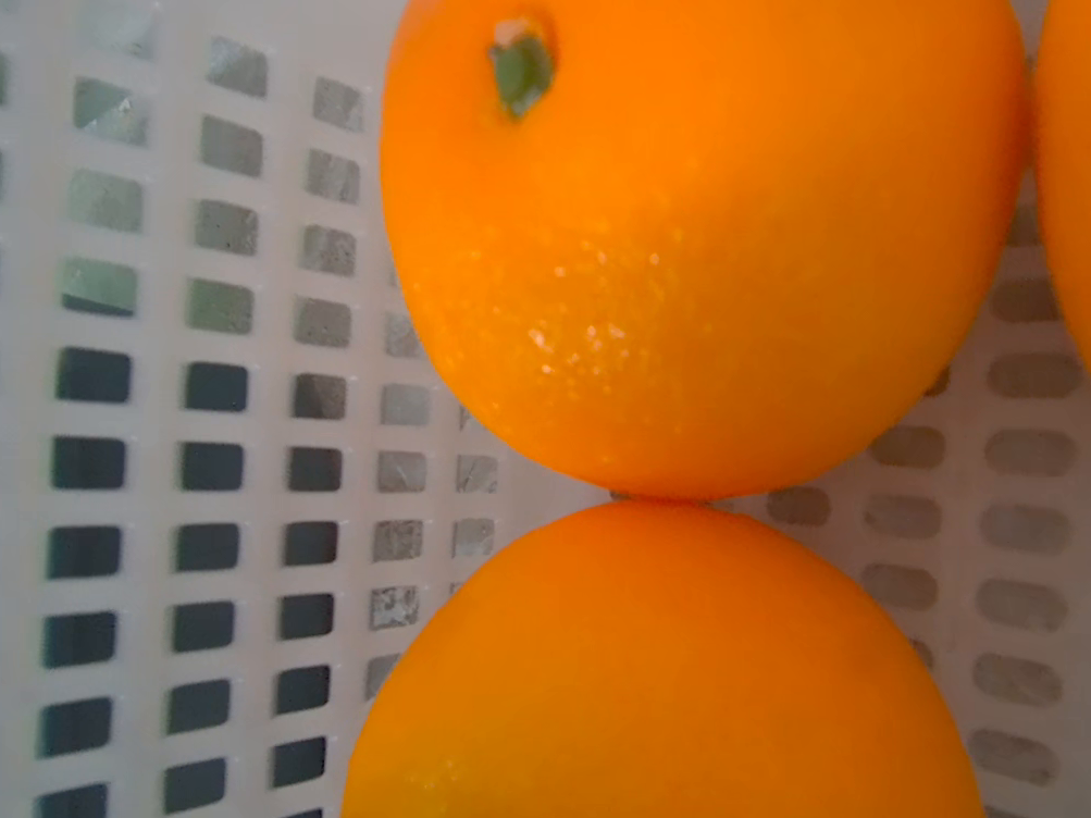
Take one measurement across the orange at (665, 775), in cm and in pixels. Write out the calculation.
Physical size: about 6.1 cm
Edges: (348, 775), (974, 775)
Size in pixels = 974 - 348 = 626 px
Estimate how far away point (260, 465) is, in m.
0.108
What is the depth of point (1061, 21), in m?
0.058
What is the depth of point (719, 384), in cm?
7.0
